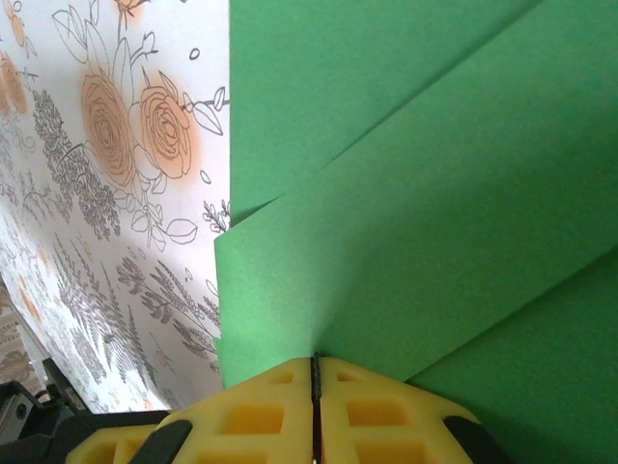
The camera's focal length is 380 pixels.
estimated depth of the paper near 405,193	0.063 m
depth reading for the spot at pixel 494,329	0.061 m
distance the spot at pixel 381,115 to the paper near 405,193	0.013 m
line length the spot at pixel 455,406 to the spot at pixel 429,64	0.057 m
farther target (the spot at pixel 304,244, the spot at pixel 381,115)	the spot at pixel 304,244
